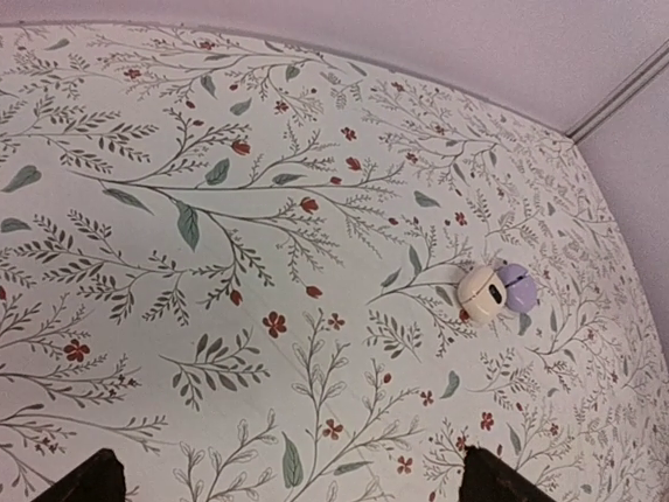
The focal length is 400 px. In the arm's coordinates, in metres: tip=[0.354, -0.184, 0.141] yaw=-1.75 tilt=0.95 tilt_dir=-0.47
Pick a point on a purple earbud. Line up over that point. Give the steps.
Purple earbud: at (520, 285)
Where the gripper would land: (205, 462)
Error right in the image ≈ 0.280 m
Error up in the image ≈ 0.146 m
Image right, in the arm's axes = (cos(yaw), sin(yaw)) = (cos(-1.75), sin(-1.75)) = (-0.178, -0.984)
Image up, in the arm's axes = (-sin(yaw), cos(yaw)) = (0.984, -0.178)
Move = error right × image right + error up × image up = 0.280 × (-0.178, -0.984) + 0.146 × (0.984, -0.178) = (0.094, -0.302) m
New position = tip + move = (0.354, -0.184) + (0.094, -0.302) = (0.448, -0.486) m
Length of the move = √(0.094² + (-0.302)²) = 0.316 m
Already lined up (within 0.02 m)? 0.316 ≥ 0.02, so no
